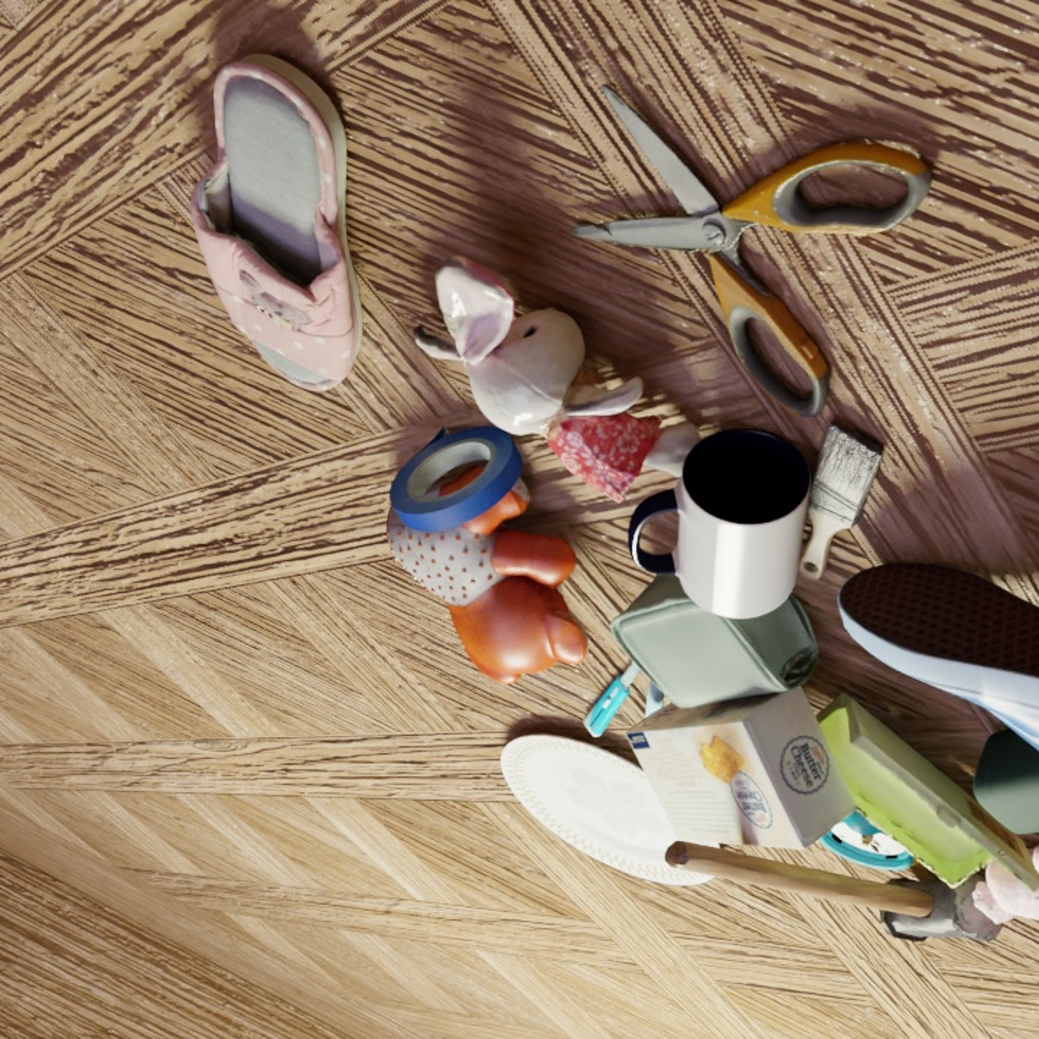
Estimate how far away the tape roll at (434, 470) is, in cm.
92.5
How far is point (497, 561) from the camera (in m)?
0.970
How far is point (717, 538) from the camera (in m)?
0.796
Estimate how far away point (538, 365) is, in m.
0.777
